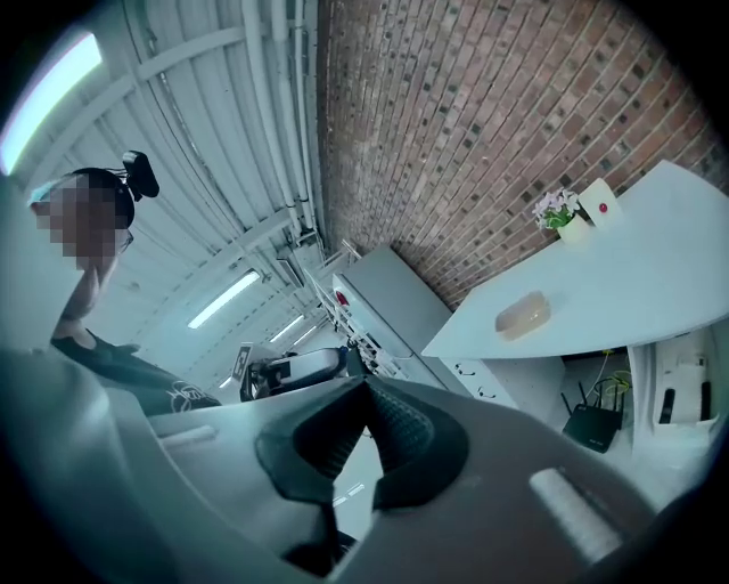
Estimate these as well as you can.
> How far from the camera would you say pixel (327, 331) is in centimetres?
514.6cm.
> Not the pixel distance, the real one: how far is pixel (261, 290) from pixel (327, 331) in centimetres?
253.1cm.
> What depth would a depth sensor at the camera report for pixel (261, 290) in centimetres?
313.2cm.
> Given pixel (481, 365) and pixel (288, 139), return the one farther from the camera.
Pixel (288, 139).
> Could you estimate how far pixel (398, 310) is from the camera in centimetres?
127.3cm.
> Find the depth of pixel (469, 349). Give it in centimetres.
55.2cm.
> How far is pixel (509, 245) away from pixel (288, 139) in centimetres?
170.1cm.
